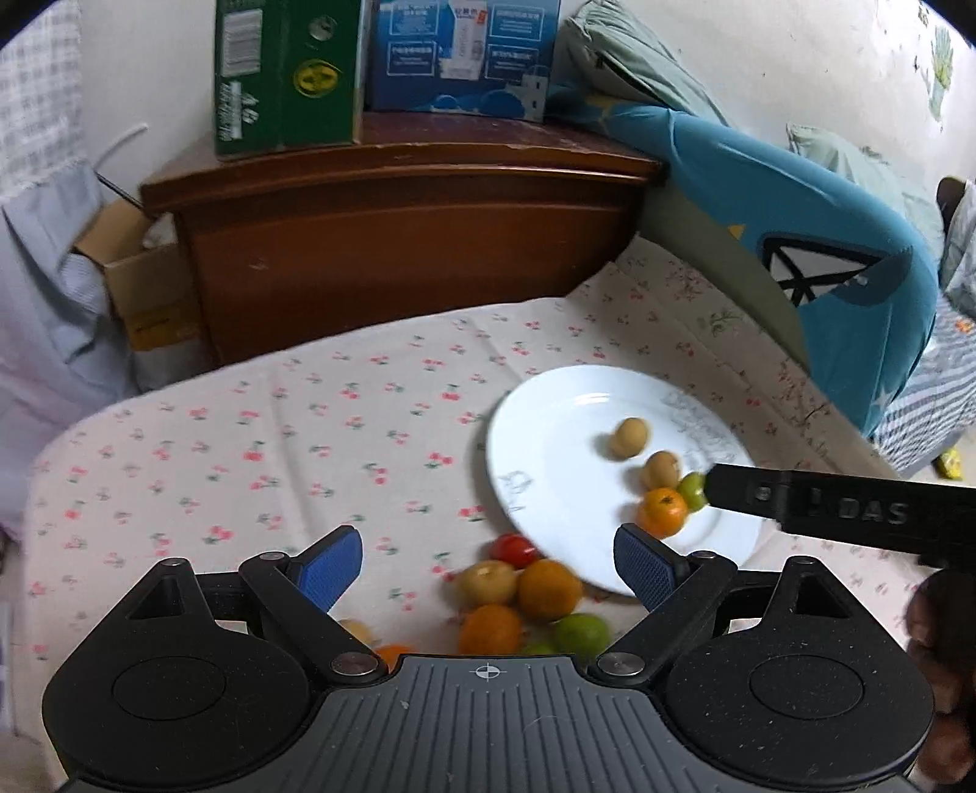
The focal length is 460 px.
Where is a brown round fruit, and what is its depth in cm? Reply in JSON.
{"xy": [486, 582], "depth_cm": 22.1}
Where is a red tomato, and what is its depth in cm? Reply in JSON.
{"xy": [513, 549], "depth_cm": 23.9}
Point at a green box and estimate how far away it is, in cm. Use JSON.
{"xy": [290, 61], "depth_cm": 22.9}
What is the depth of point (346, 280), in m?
0.389
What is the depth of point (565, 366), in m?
0.368
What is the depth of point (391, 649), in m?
0.198
